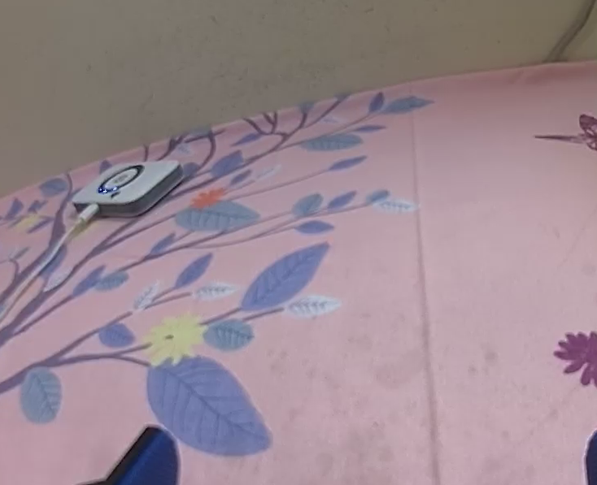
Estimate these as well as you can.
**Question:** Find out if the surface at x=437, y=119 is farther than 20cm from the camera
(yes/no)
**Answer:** yes

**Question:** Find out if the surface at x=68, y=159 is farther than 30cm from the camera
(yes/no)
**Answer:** yes

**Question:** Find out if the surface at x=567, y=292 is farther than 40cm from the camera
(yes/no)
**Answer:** no

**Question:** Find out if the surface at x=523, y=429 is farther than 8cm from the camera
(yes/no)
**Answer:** yes

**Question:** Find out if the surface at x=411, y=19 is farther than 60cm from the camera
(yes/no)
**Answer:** no

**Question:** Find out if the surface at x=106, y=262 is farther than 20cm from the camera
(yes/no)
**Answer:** yes

